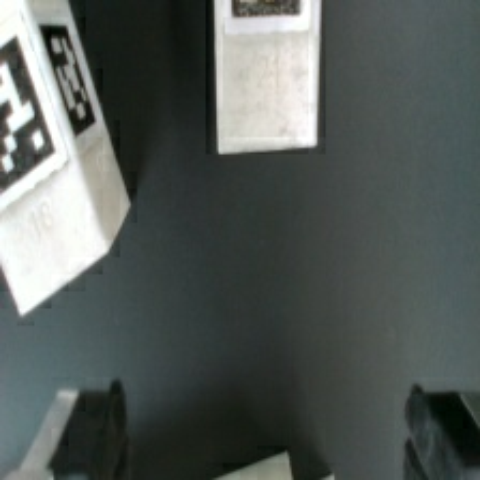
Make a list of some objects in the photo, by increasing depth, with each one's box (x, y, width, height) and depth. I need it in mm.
white box: [0, 0, 129, 315]; 99 mm
white box: [214, 0, 107, 154]; 99 mm

